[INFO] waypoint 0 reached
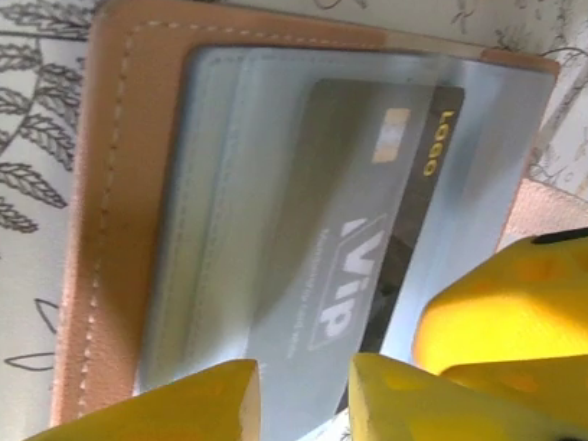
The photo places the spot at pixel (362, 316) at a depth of 13 cm.
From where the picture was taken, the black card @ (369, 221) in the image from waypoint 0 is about 12 cm away.
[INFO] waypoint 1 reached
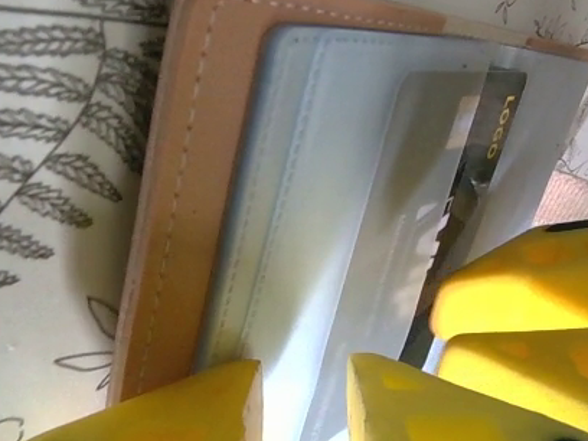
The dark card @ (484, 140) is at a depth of 13 cm.
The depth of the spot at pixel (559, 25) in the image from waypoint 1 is 15 cm.
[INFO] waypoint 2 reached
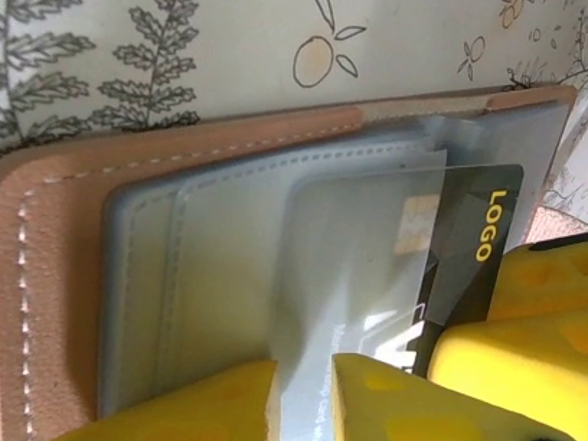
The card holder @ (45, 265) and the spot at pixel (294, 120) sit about 4 cm from each other.
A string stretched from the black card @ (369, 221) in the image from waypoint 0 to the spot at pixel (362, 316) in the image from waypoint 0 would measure 3 cm.
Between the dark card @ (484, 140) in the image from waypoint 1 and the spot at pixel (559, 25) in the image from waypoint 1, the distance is 6 cm.
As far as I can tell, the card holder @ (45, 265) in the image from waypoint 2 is 6 cm from the camera.
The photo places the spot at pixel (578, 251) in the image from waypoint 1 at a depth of 14 cm.
